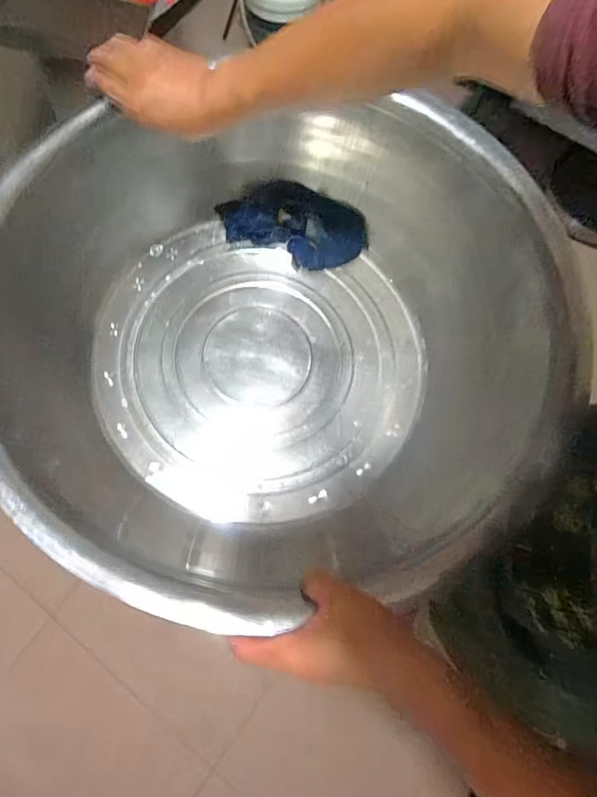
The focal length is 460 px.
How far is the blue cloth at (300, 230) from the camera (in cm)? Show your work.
Edges: (220, 203), (358, 255)
Real size ≈ 21.4 cm
Size in pixels = √((358 − 220)² + (255 − 203)²) = 147 px
Depth = focal length × real size ÷ size in pixels = 460 × 21.4 ÷ 147 = 67.0 cm
